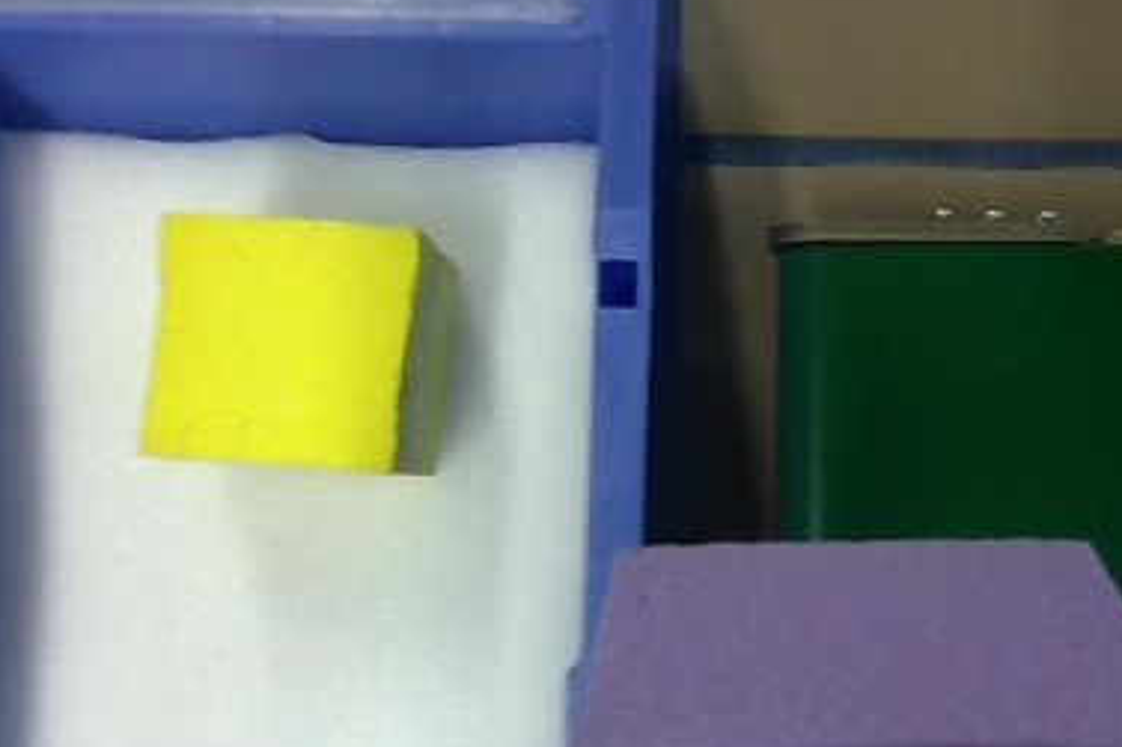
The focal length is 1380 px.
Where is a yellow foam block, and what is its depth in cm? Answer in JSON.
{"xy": [290, 316], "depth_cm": 32.6}
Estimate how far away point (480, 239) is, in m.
0.388
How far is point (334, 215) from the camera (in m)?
0.386
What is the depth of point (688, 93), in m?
0.424
